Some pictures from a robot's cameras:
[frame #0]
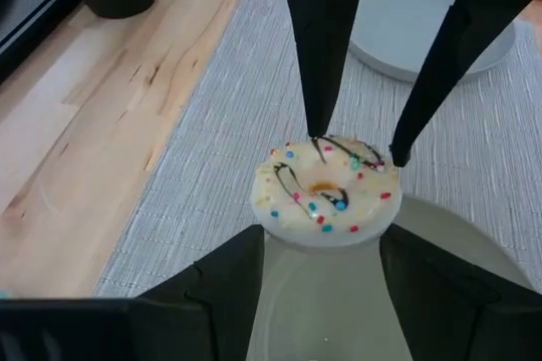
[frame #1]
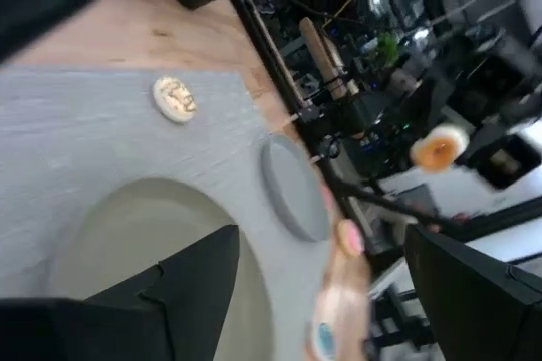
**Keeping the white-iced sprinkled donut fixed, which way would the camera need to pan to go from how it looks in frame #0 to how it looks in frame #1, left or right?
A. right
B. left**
A

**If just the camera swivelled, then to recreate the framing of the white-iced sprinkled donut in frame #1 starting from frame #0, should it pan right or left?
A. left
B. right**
B

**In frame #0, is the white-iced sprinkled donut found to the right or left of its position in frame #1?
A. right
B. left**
A

